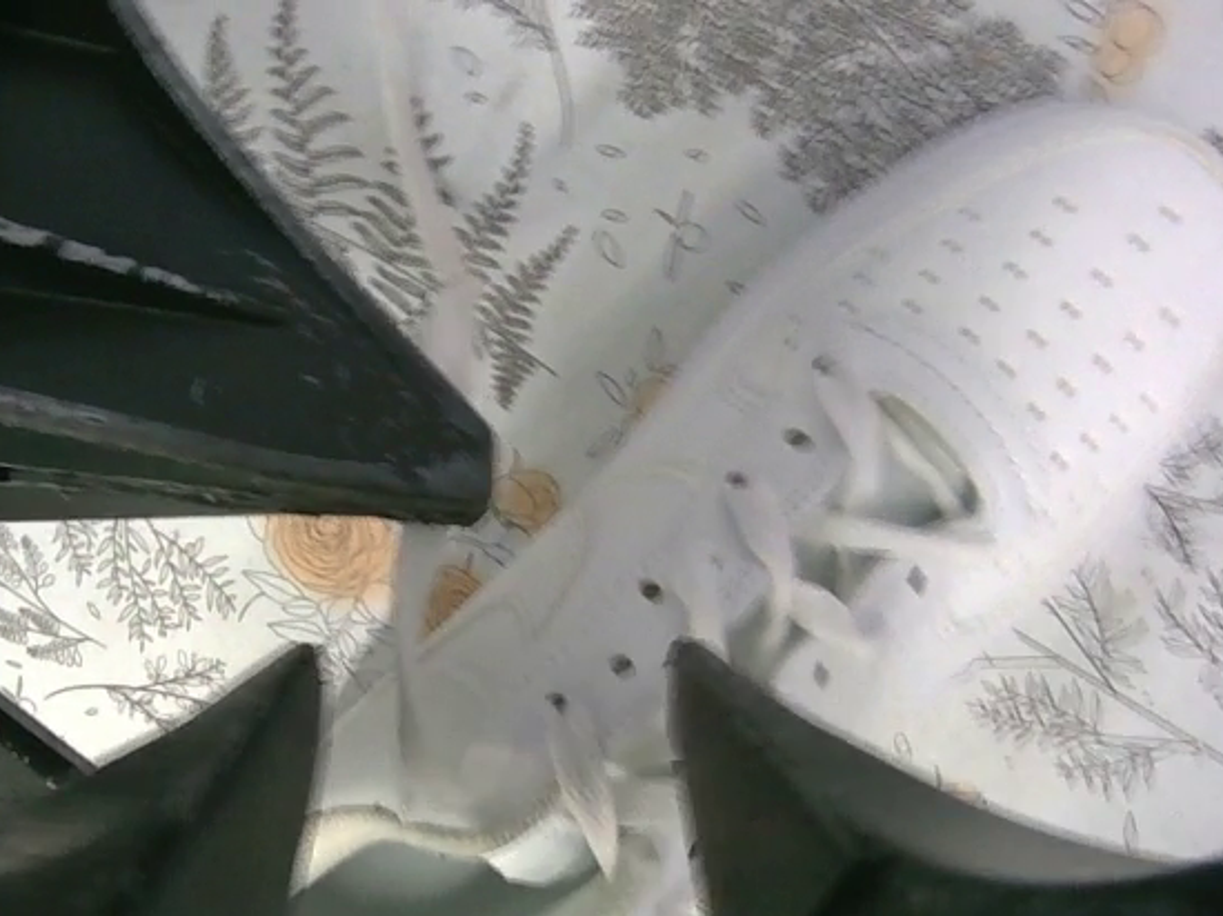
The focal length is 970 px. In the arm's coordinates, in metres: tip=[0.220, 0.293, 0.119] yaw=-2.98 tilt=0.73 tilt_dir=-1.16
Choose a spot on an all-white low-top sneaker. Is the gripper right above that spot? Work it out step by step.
All-white low-top sneaker: at (926, 405)
Going straight down, the gripper lands at: (531, 616)
Error right in the picture ≈ 0.069 m
Error up in the picture ≈ 0.038 m
Picture right, in the arm's axes = (cos(yaw), sin(yaw)) = (cos(-2.98), sin(-2.98)) = (-0.987, -0.161)
Picture up, in the arm's axes = (-sin(yaw), cos(yaw)) = (0.161, -0.987)
Move = error right × picture right + error up × picture up = 0.069 × (-0.987, -0.161) + 0.038 × (0.161, -0.987) = (-0.062, -0.049) m
Goal = tip + move = (0.220, 0.293) + (-0.062, -0.049) = (0.158, 0.244) m
Length of the move = √((-0.062)² + (-0.049)²) = 0.079 m
Lined up (within 0.02 m)? 0.079 ≥ 0.02, so no
